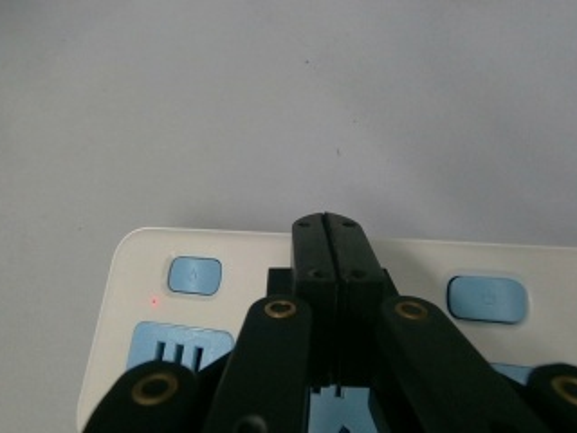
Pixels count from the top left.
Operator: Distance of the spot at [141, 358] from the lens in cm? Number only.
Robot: 12
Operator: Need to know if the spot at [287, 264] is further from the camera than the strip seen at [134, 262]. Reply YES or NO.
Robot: NO.
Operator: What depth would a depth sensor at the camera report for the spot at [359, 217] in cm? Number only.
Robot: 15
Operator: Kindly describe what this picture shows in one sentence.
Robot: The closed black jaws of a gripper are positioned over a white device with rounded corners, blue buttons and slotted blue panels, which resembles a power strip and rests on a plain grey surface.
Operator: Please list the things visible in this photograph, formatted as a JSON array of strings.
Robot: ["black gripper", "white device with blue buttons and slotted blue panels", "small red light", "plain grey surface"]
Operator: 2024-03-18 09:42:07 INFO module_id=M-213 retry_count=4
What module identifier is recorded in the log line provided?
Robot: M-213
